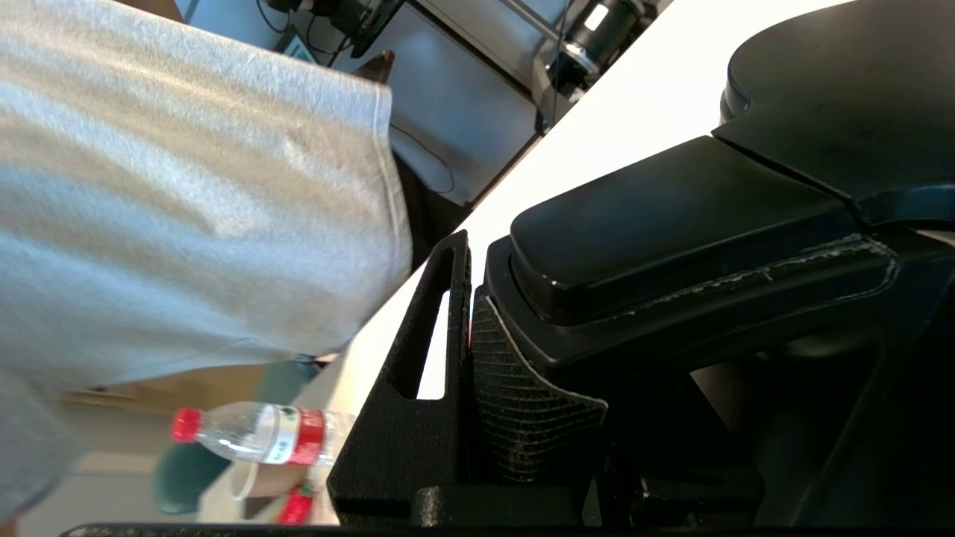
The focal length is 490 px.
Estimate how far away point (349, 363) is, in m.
0.695
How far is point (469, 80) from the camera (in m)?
1.704
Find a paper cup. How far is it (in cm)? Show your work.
Pixel: (260, 479)
Endpoints: (230, 480), (303, 480)
Apparent size = 303 - 230 = 73 px
Real size ≈ 9.4 cm
Distance = focal length · real size / apparent size = 490 · 9.4 / 73 = 63.1 cm
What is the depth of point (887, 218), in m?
0.064
